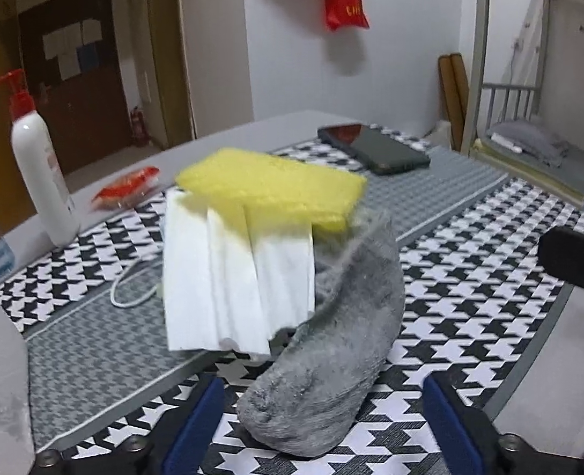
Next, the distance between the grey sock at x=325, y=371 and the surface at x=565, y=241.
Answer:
Roughly 10.9 centimeters in a straight line.
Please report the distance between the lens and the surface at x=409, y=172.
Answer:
It's roughly 35.7 centimeters from the lens.
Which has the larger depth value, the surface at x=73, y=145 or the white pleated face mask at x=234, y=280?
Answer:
That would be the surface at x=73, y=145.
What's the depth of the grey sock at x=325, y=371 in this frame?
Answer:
Maybe 13.4 centimeters.
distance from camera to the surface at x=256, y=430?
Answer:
Estimated at 11.9 centimeters.
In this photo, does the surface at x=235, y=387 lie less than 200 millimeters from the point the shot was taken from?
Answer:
Yes
